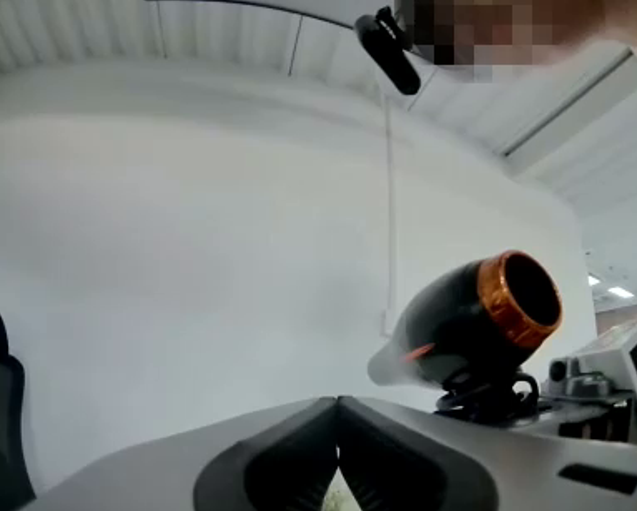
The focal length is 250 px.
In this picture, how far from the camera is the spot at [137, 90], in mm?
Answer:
roughly 1045 millimetres
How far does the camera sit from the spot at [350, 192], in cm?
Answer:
roughly 107 centimetres
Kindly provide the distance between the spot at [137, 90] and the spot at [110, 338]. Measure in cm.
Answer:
roughly 120 centimetres
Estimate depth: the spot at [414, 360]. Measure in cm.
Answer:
roughly 18 centimetres
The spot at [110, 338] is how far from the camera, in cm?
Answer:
roughly 69 centimetres
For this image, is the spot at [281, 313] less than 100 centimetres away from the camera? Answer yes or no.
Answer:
yes
